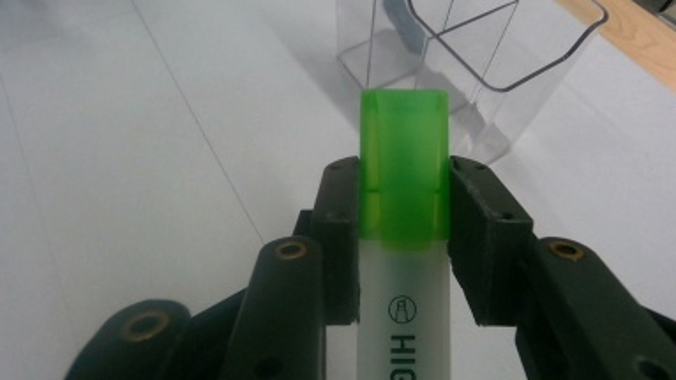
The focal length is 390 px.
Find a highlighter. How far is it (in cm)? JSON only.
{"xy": [403, 324], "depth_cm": 8.7}
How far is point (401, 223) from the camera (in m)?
0.089
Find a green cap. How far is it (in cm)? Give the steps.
Pixel: (403, 114)
Endpoints: (405, 91), (405, 246)
Span in the image = 246 - 91 = 155 px
Actual span ≈ 3.7 cm
Depth = focal length × actual span / span in the image = 390 × 3.7 / 155 = 9.3 cm
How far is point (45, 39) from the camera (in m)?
0.261
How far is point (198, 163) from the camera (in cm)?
22.2
